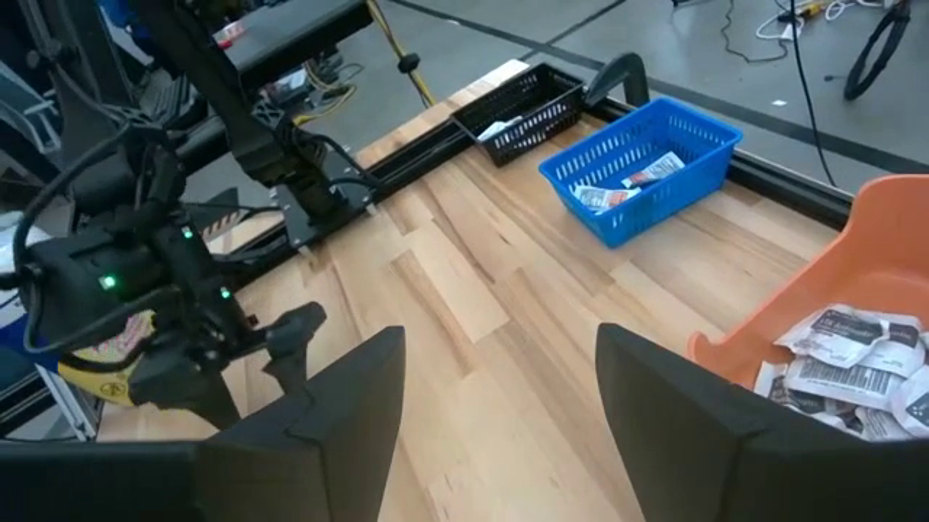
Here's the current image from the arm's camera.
1. After spinning the image half a turn, is the orange bin at (x=868, y=273) on the left-hand side?
Yes
2. Someone directly in front of the camera, looking back at it, wants to face the white packet at (x=860, y=384). Should they turn left or right?
Left
3. Should an alarm that triggers when the white packet at (x=860, y=384) is right of the gripper in the camera view stay silent?
No
